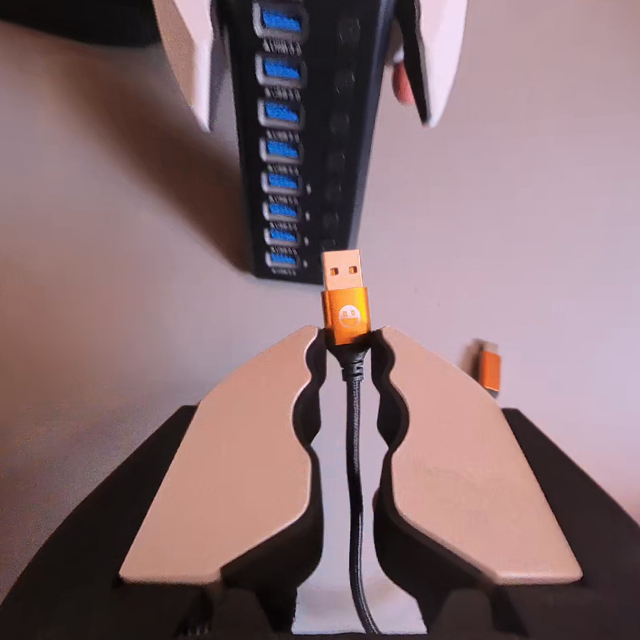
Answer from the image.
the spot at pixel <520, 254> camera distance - 10.0 inches.
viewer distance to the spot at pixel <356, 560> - 5.9 inches.
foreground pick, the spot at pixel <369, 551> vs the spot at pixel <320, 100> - The spot at pixel <320, 100>.
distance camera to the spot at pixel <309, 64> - 6.0 inches.
